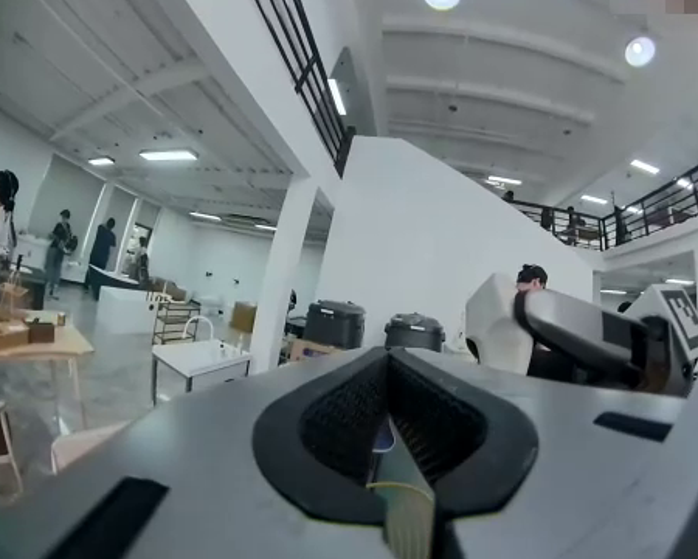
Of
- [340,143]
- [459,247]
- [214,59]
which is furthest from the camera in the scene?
[340,143]

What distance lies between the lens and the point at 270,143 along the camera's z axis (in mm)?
1757

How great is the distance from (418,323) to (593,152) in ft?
23.45

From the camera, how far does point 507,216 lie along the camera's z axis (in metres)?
2.63

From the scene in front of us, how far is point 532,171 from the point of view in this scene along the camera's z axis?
18.445 ft

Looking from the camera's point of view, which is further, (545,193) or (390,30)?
(545,193)

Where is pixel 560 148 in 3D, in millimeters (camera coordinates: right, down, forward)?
(5830, -3427, 4246)

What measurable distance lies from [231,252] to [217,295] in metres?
1.21

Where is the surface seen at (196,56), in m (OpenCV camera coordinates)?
(-1.111, -1.421, 1.024)

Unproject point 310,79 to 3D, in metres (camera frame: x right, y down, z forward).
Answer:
(-0.490, -2.150, 2.012)

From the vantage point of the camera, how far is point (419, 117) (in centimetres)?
498.8

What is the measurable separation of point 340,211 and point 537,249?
275.3cm

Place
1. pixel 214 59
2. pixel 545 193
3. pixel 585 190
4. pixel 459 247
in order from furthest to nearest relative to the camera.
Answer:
1. pixel 545 193
2. pixel 585 190
3. pixel 459 247
4. pixel 214 59

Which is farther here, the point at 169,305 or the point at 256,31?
the point at 169,305

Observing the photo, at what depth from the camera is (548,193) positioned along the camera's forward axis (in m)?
5.97

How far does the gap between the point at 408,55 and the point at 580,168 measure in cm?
592.8

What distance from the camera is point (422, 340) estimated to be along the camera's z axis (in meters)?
2.06

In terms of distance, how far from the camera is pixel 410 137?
5857 millimetres

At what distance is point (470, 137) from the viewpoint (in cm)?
514.6

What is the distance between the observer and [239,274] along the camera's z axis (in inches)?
235.29

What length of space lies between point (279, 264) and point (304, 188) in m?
0.82

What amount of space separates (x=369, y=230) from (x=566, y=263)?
278.6 cm

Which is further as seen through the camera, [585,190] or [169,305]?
[585,190]
